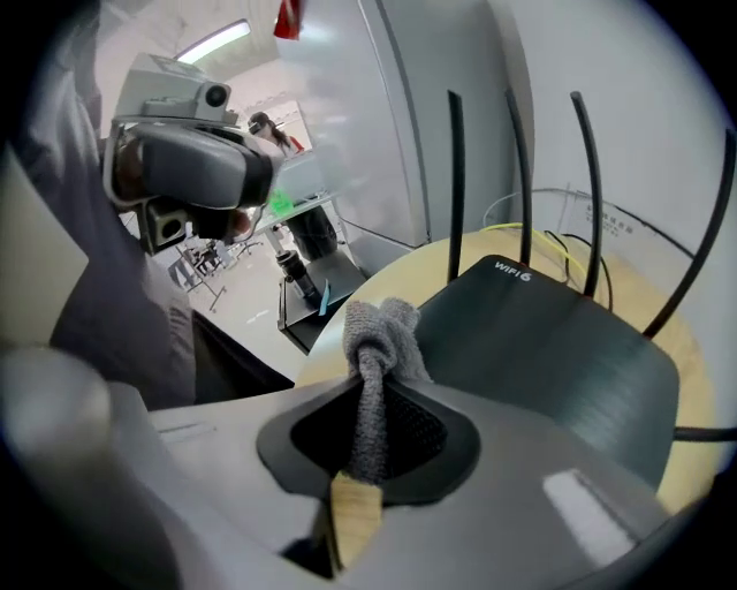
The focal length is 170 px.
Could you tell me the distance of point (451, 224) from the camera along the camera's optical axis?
161mm

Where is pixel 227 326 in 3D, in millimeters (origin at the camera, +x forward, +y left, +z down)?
(1897, 1881, 465)

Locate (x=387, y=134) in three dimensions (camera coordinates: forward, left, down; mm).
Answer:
(247, -32, -281)

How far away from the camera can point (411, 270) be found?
0.892 ft

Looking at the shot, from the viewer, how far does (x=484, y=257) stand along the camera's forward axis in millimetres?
182

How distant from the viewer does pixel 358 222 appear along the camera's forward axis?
574 mm

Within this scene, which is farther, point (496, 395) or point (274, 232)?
point (274, 232)

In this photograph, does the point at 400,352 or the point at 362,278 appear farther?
the point at 362,278

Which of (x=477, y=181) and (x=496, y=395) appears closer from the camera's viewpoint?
(x=496, y=395)

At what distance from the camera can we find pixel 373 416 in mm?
85

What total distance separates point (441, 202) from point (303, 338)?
0.656 meters

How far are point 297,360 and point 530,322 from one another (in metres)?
1.519

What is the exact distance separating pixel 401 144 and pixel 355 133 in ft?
0.499

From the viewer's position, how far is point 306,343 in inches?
26.78

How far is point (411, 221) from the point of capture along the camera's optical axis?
341 millimetres

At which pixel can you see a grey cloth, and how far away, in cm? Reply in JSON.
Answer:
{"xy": [380, 328], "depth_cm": 10.7}

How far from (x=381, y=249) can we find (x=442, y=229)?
7.52 inches

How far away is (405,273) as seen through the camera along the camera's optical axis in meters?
0.269
